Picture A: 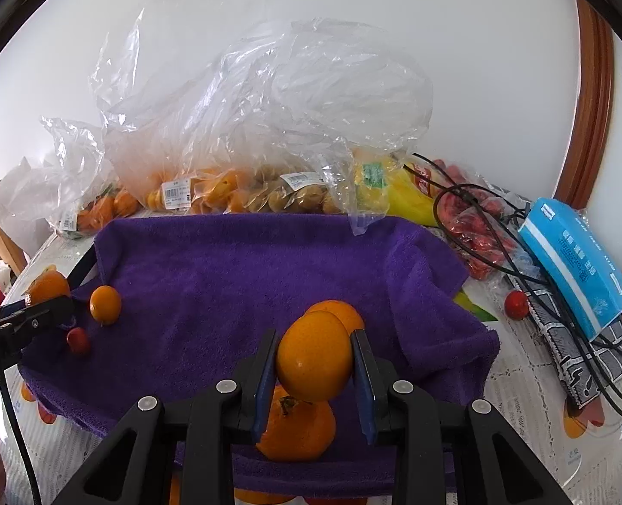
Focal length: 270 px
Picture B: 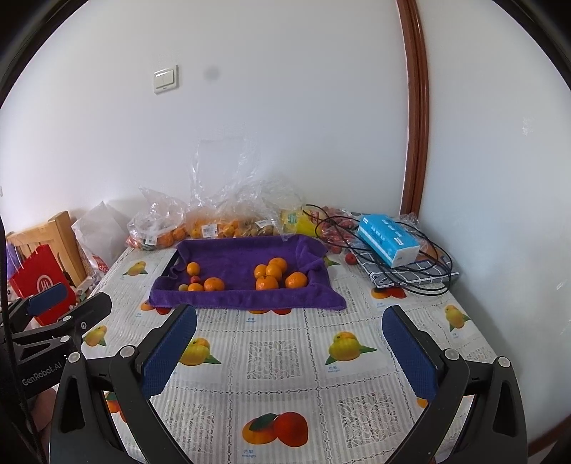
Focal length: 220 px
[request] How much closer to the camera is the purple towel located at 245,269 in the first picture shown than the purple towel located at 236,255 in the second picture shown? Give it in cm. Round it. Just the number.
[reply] 31
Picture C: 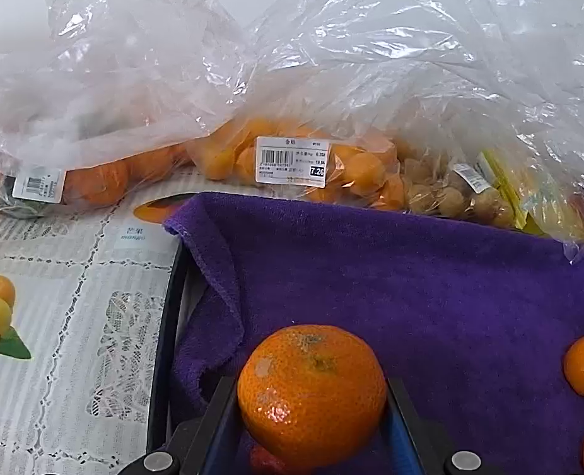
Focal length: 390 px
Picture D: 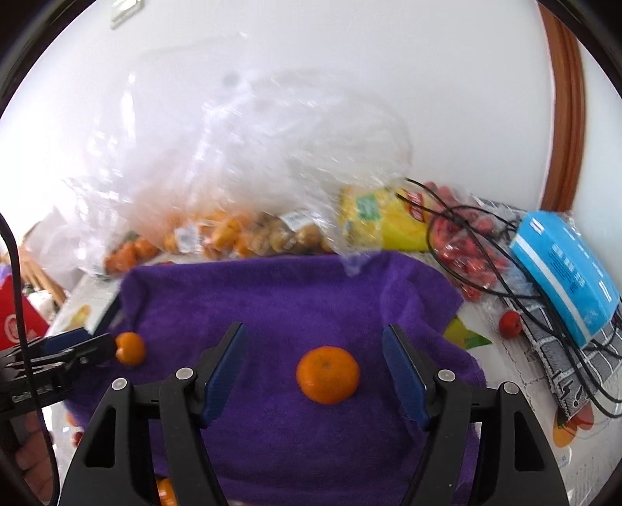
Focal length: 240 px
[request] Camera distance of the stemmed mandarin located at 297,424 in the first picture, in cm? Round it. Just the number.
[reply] 10
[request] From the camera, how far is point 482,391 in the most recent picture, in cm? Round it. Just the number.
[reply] 6
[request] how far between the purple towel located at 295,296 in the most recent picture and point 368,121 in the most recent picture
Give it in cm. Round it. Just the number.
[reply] 17
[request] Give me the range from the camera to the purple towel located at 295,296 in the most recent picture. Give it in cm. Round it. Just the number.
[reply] 24
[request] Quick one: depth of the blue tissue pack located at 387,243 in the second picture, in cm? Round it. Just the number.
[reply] 47
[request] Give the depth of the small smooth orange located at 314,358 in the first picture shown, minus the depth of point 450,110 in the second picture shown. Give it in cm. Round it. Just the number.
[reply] -32
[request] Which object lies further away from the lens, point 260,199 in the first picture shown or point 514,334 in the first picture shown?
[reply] point 260,199 in the first picture shown
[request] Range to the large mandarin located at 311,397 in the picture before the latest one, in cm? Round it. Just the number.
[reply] 9
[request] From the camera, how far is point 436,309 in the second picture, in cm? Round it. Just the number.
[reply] 36
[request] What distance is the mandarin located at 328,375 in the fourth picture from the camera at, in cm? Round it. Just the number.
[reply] 14
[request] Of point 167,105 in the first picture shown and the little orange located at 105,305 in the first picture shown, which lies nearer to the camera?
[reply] little orange located at 105,305 in the first picture shown
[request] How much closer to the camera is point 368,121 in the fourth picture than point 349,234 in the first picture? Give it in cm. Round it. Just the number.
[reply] 10
